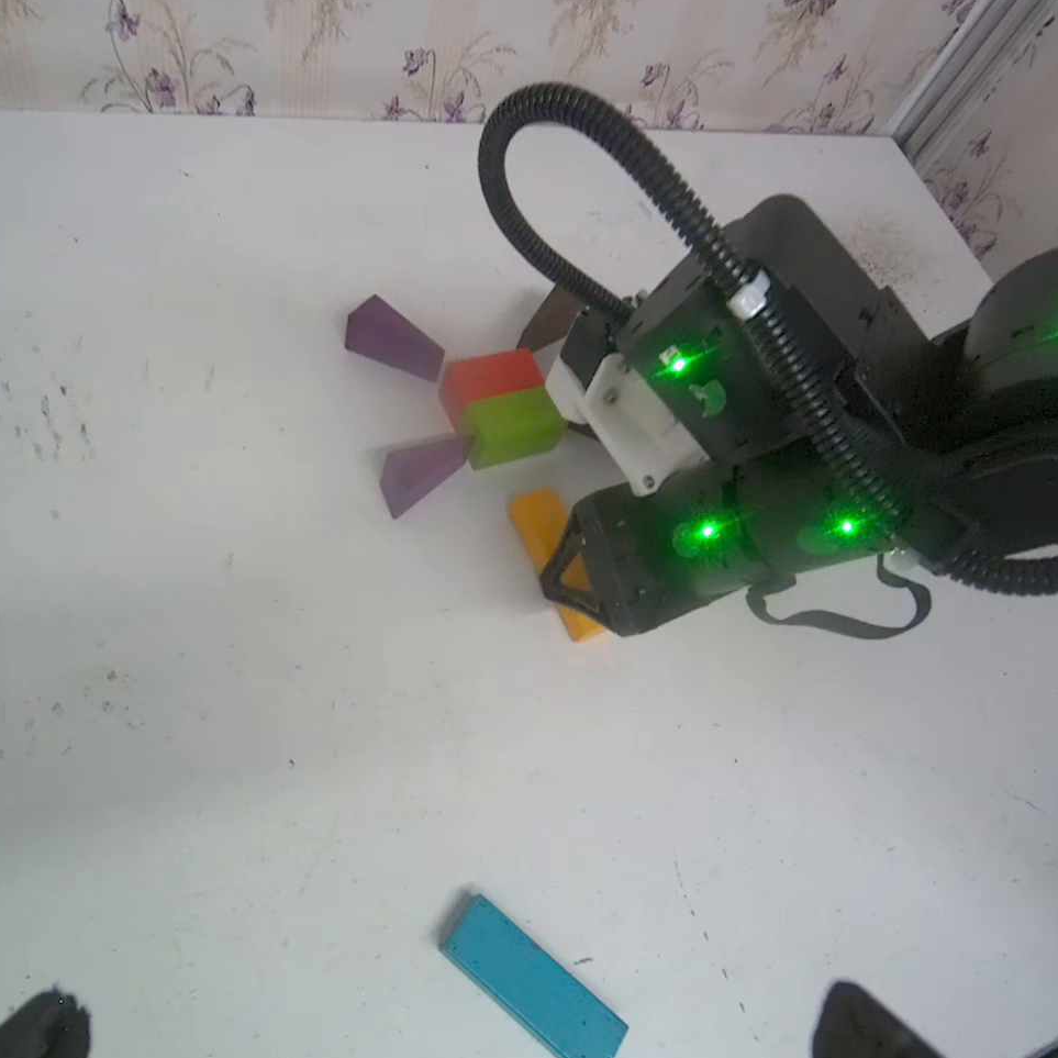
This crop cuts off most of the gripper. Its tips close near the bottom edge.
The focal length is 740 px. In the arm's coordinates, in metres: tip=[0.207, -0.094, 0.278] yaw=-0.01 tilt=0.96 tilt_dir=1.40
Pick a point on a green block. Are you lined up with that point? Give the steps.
Green block: at (512, 425)
Spot straight below the gripper: (316, 1016)
Gap right in the picture ~ 0.093 m
Gap up in the picture ~ 0.301 m
Picture right, in the arm's axes = (cos(yaw), sin(yaw)) = (cos(-0.01), sin(-0.01)) = (1.000, -0.010)
Picture up, in the arm's axes = (-sin(yaw), cos(yaw)) = (0.010, 1.000)
Move = gap right * picture right + gap up * picture up = 0.093 * (1.000, -0.010) + 0.301 * (0.010, 1.000) = (0.096, 0.300) m
Goal = tip + move = (0.207, -0.094) + (0.096, 0.300) = (0.303, 0.206) m
Length of the move = sqrt(0.096**2 + 0.300**2) = 0.315 m
Lined up (within 0.02 m)? 0.315 >= 0.02, so no
